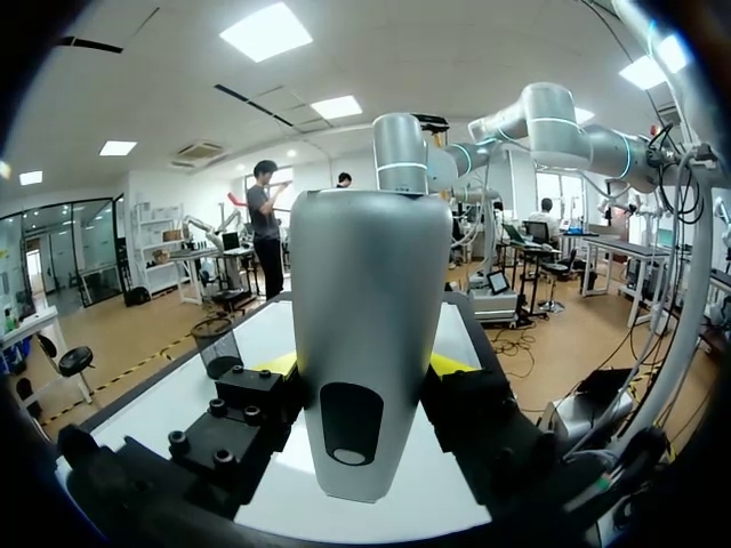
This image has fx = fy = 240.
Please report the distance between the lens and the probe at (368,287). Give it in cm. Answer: About 7.0 centimeters.
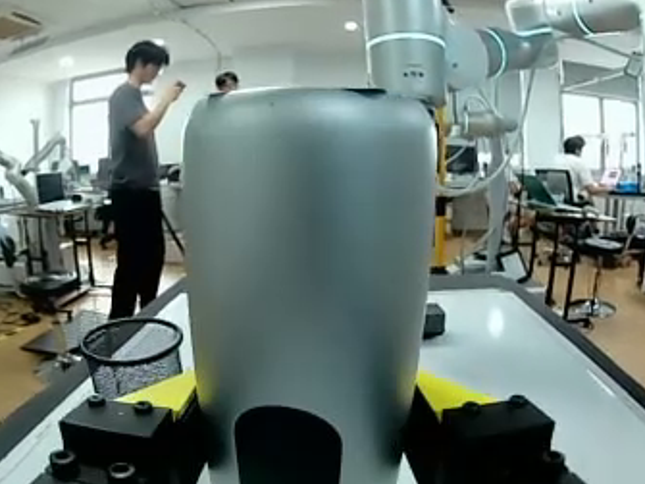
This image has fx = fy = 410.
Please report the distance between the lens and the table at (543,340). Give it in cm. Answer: About 48.1 centimeters.
